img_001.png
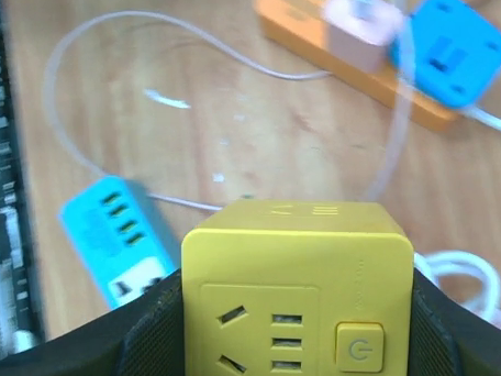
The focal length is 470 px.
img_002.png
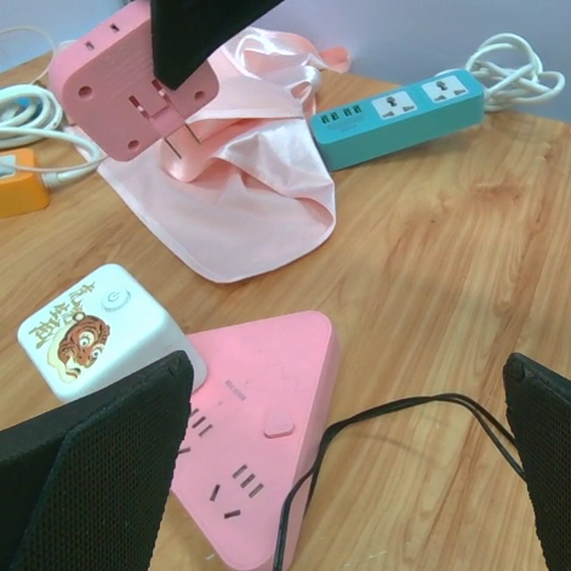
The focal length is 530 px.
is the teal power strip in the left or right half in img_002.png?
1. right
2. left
1
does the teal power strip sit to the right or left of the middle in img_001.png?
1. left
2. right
1
